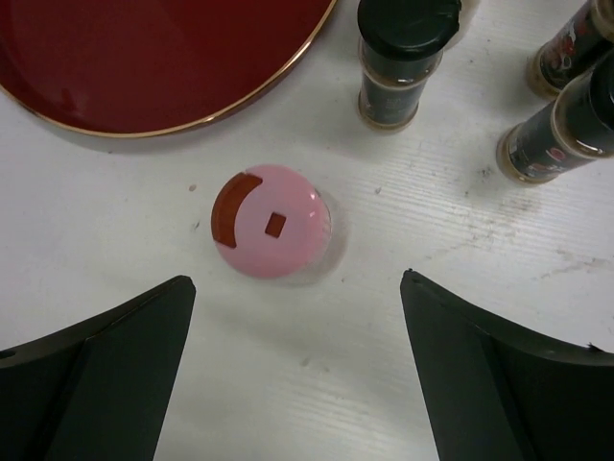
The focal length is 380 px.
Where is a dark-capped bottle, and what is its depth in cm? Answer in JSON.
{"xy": [568, 134], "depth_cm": 16.8}
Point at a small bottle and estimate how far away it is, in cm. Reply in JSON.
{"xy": [406, 34], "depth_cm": 15.1}
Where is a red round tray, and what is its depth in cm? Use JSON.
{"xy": [103, 67], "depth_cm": 27.7}
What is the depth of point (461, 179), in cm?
24.6
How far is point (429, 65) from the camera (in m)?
0.168
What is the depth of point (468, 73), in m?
0.250
